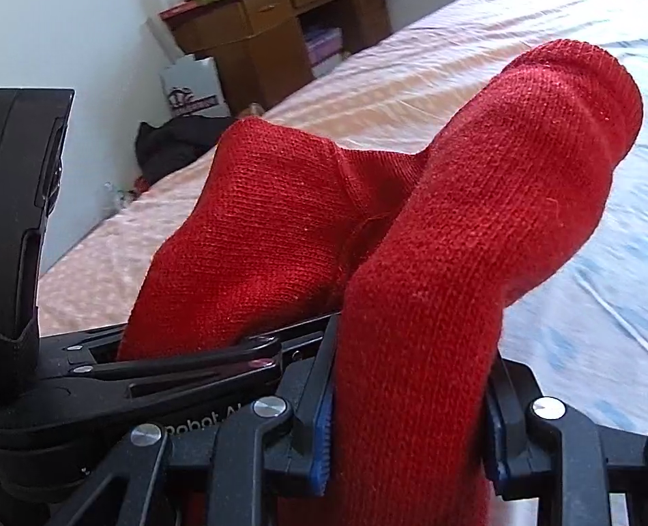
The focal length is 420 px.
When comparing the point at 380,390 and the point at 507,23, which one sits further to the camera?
the point at 507,23

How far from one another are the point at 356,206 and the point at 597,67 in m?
0.104

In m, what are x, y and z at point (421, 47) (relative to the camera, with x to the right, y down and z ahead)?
(0.173, -0.405, 0.701)

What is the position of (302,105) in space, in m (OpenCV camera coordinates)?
(-0.038, -0.234, 0.605)

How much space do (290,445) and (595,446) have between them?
58mm

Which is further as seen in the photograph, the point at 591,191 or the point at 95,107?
the point at 95,107

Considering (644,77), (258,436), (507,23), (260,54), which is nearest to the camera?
(258,436)

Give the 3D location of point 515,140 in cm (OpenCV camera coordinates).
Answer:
(4.8, -3.1, 9.6)

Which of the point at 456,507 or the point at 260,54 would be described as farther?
the point at 260,54

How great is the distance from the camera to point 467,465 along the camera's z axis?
8.0cm

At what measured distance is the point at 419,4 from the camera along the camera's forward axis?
210.5 centimetres

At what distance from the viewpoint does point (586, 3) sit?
77.9cm

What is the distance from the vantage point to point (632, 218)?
0.267m

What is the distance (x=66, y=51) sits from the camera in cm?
147.4

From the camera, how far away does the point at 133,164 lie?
192.8cm

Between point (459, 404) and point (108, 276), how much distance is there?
0.425 m

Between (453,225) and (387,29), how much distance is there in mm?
2601

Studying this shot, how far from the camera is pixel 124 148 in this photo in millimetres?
1868

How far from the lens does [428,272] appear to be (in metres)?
0.084

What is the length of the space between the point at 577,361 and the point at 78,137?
2.054 metres

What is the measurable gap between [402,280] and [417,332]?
11mm

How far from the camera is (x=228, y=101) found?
1934 mm

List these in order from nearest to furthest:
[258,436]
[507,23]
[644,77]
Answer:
1. [258,436]
2. [644,77]
3. [507,23]
